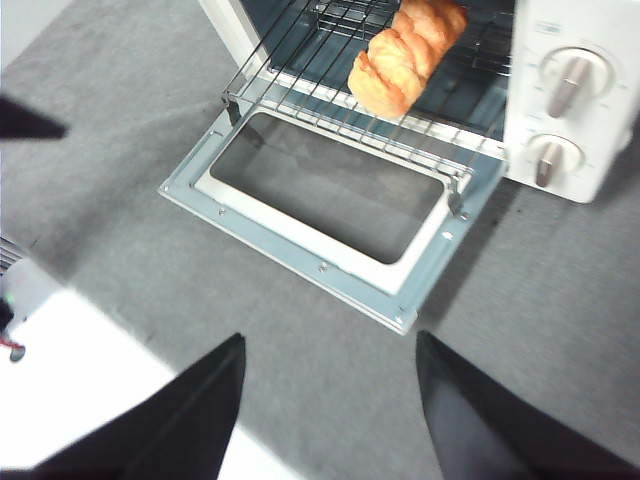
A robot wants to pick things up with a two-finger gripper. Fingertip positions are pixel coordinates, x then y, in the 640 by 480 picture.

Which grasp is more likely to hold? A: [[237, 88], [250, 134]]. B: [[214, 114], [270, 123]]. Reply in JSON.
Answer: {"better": "B", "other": "blocked"}

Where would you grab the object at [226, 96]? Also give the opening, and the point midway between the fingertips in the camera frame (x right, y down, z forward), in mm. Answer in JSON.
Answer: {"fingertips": [[210, 118], [274, 104]], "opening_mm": 73, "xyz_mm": [-91, -133, 474]}

